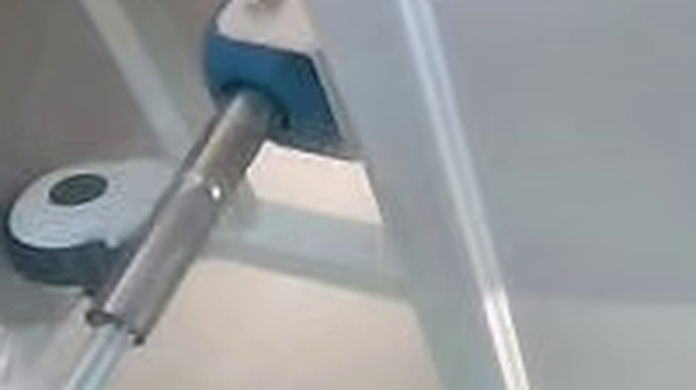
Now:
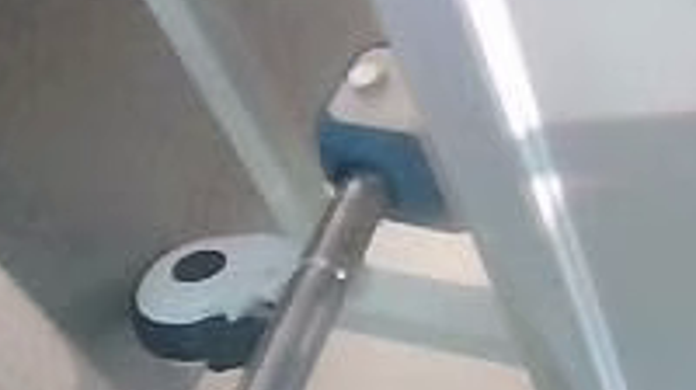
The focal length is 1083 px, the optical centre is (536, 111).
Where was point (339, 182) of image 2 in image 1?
[222, 100]
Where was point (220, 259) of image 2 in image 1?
[102, 184]
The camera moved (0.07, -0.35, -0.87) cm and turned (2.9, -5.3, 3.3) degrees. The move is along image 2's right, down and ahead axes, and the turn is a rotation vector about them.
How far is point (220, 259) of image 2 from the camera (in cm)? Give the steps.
Match in image 1: (102, 184)
Lens distortion: small
Corrected for the turn = (102, 184) rotated by (-2.9, 5.3, -3.3) degrees = (219, 258)
Disparity in x = 219 - 220 = -1 px, too small to triangulate
Estimated depth ≈ 72.7 cm
